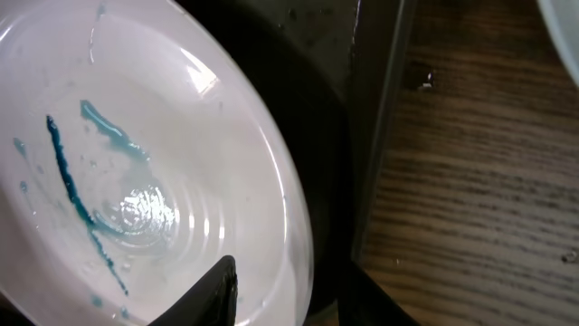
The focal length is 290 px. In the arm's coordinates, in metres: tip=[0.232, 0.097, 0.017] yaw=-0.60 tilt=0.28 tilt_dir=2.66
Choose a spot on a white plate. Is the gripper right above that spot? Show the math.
White plate: at (192, 189)
Going straight down, the gripper lands at: (305, 221)
Error right in the image: about -0.043 m
Error up in the image: about 0.013 m
Image right, in the arm's axes = (cos(yaw), sin(yaw)) = (cos(-0.60), sin(-0.60)) = (0.825, -0.565)
Image up, in the arm's axes = (-sin(yaw), cos(yaw)) = (0.565, 0.825)
Move = error right * image right + error up * image up = -0.043 * (0.825, -0.565) + 0.013 * (0.565, 0.825) = (-0.028, 0.035) m
Target = tip + move = (0.232, 0.097) + (-0.028, 0.035) = (0.204, 0.132) m
Length of the move = sqrt((-0.028)^2 + 0.035^2) = 0.045 m
Lined up (within 0.02 m)? 0.045 >= 0.02, so no
